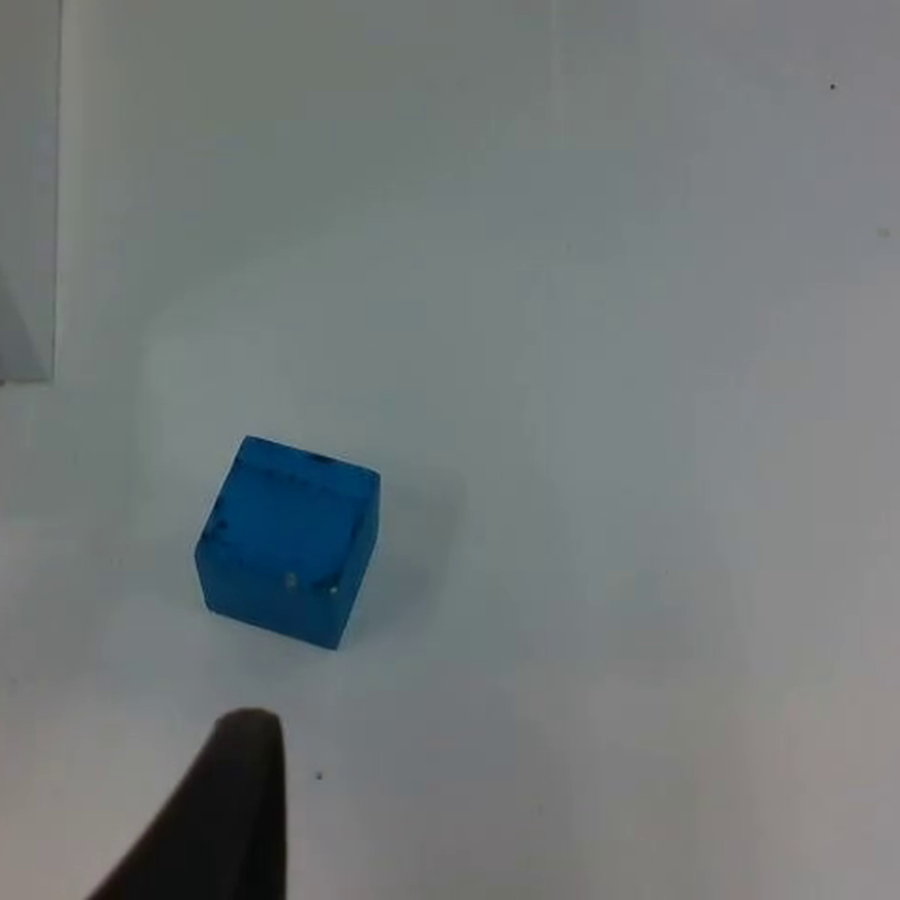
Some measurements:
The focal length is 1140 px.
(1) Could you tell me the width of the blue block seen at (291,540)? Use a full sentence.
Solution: The span of the blue block seen at (291,540) from edge to edge is 60 millimeters.
